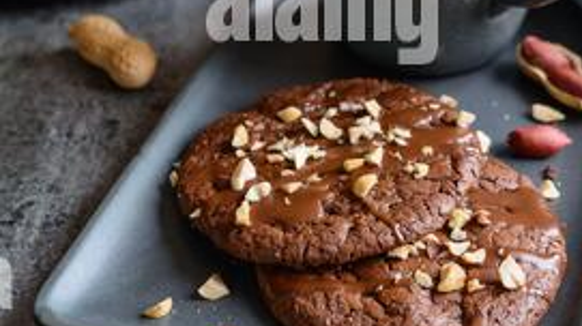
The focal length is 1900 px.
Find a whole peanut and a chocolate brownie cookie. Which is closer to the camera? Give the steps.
Whole peanut: pixel (563, 73), depth ≈ 61.7 cm
Chocolate brownie cookie: pixel (329, 172), depth ≈ 55.9 cm
Compare the depths: 55.9 < 61.7
Answer: chocolate brownie cookie
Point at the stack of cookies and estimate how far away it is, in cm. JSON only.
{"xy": [376, 226], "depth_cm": 53.5}
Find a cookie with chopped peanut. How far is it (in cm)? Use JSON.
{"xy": [434, 288], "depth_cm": 53.1}
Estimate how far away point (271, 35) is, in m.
0.654
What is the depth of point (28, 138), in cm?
62.6
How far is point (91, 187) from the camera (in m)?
0.605
